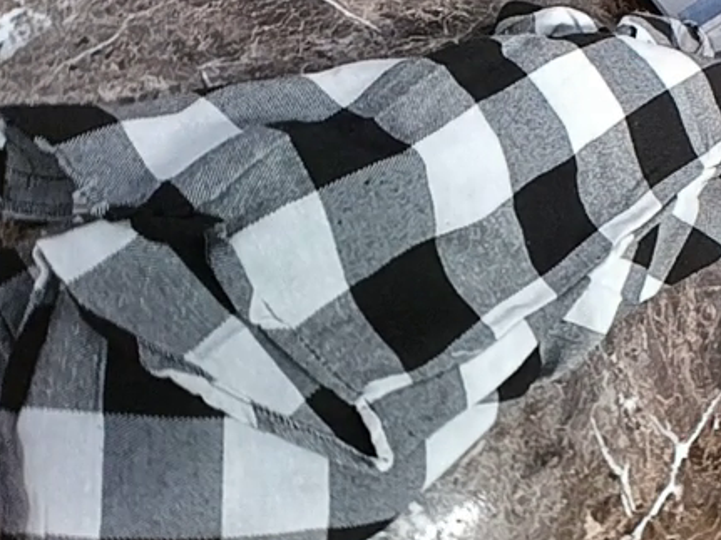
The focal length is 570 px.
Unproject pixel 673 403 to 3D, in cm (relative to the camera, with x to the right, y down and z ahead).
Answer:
(20.9, 8.7, 33.6)

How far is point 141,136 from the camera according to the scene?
189mm

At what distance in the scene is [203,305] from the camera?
178 mm

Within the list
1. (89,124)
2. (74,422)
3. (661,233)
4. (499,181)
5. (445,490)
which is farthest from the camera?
(661,233)

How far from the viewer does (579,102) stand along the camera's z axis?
234 millimetres

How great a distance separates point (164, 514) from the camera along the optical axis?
161 millimetres

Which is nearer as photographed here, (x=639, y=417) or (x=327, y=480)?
(x=327, y=480)

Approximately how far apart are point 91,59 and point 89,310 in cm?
12.6

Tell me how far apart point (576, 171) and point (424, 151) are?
0.270ft

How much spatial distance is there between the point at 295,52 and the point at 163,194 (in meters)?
0.130

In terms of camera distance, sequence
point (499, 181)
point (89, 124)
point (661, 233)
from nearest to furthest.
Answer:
point (89, 124) → point (499, 181) → point (661, 233)

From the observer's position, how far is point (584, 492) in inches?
11.01

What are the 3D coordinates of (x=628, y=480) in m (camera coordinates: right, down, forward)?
(0.159, 0.123, 0.298)

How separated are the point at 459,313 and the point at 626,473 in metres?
0.179

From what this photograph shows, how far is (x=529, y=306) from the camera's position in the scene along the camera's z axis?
22.8 cm

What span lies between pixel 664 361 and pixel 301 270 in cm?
27.8

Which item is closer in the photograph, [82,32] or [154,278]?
[154,278]

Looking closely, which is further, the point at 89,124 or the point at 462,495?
the point at 462,495

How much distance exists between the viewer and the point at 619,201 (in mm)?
248

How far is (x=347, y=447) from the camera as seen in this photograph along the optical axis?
19.3cm

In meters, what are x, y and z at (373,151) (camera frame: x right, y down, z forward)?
(0.004, -0.039, 0.188)

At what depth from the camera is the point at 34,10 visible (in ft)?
0.692

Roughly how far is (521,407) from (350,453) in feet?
0.382
